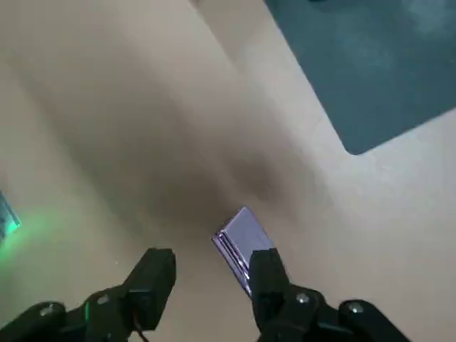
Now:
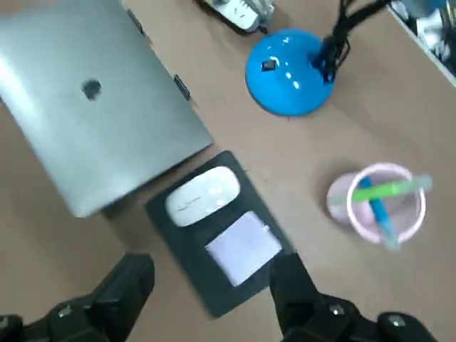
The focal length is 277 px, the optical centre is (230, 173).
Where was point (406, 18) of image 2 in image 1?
out of view
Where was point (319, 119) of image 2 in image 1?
out of view
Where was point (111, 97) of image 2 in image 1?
out of view
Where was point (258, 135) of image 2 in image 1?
out of view
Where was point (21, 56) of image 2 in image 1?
out of view
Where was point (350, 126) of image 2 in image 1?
out of view
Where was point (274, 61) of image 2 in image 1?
out of view
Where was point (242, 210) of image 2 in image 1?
out of view
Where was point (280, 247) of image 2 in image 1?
out of view
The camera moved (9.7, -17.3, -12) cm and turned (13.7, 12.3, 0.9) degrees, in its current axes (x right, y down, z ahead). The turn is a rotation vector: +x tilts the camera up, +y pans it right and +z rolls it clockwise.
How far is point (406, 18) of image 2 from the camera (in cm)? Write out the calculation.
In image 1: out of view, so can't triangulate
Estimated depth ≈ 42.8 cm
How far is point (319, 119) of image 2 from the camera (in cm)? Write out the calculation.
In image 1: out of view, so can't triangulate
Estimated depth ≈ 42.1 cm
